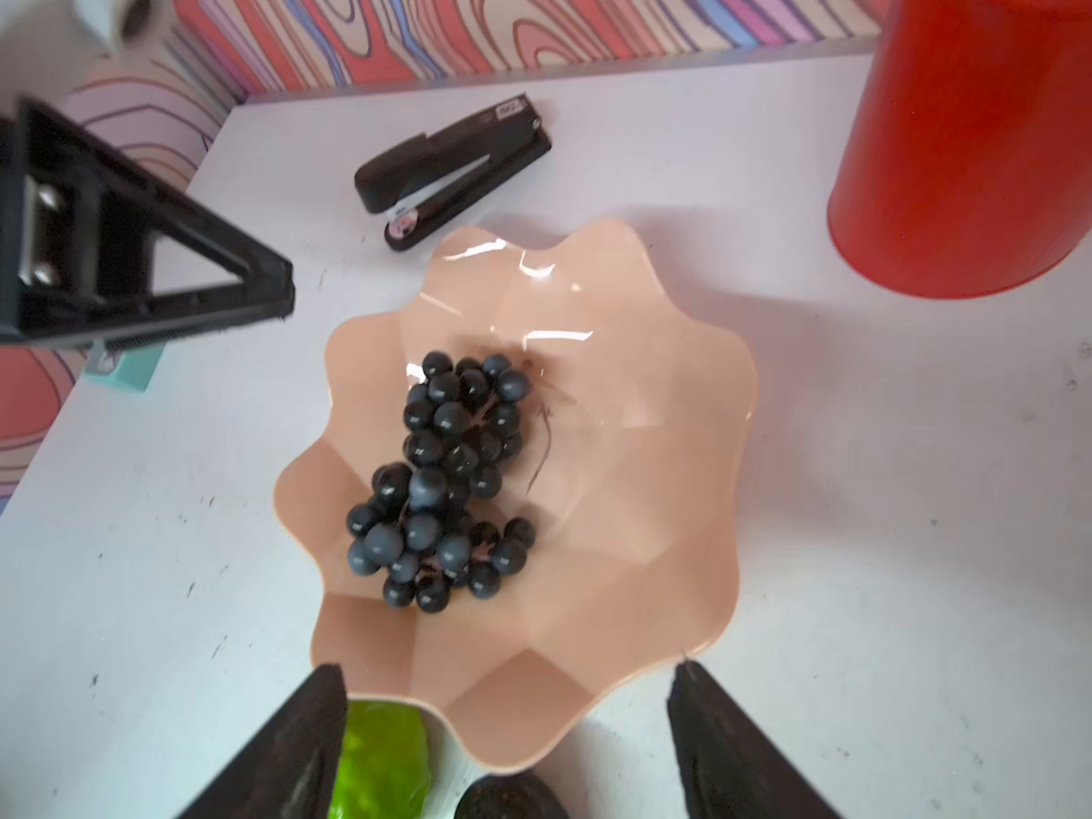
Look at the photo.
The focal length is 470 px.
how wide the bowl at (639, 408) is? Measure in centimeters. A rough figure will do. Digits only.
24
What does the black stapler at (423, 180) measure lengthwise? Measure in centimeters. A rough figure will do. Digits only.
14
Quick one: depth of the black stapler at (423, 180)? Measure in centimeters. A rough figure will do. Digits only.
36
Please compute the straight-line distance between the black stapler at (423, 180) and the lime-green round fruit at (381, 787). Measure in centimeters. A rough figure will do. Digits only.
36
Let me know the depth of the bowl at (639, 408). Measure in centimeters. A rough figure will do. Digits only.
26
